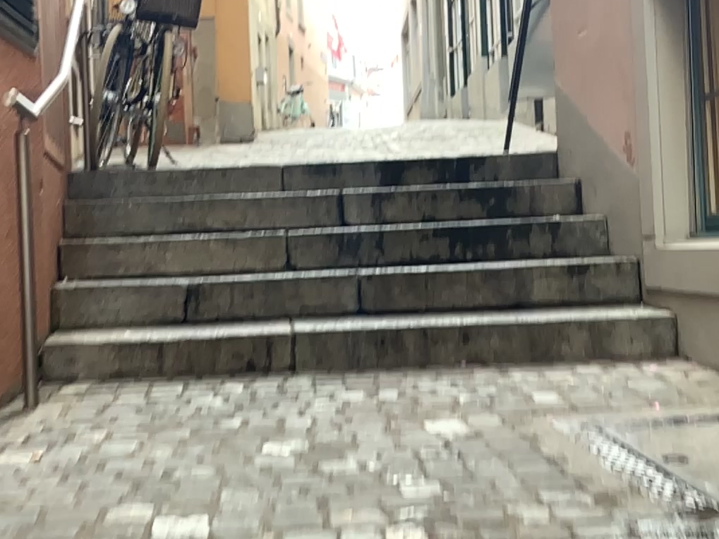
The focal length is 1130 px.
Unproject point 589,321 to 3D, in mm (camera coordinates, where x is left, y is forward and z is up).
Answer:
(-750, 3794, -167)

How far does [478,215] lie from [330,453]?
2324 mm

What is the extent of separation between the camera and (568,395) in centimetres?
316

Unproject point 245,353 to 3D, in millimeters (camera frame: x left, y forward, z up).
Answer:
(374, 3715, -274)

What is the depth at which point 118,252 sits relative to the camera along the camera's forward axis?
4384 mm

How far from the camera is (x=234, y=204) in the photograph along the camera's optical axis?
471 cm

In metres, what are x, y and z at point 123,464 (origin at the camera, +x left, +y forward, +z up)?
(0.51, 2.45, -0.42)

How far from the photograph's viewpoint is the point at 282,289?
4.16 metres

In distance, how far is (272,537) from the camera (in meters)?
1.92

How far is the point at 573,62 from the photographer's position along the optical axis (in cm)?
468

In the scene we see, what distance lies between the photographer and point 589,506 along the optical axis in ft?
6.84

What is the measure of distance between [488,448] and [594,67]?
232 cm

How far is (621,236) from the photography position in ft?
13.9

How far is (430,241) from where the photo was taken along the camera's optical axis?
14.9ft
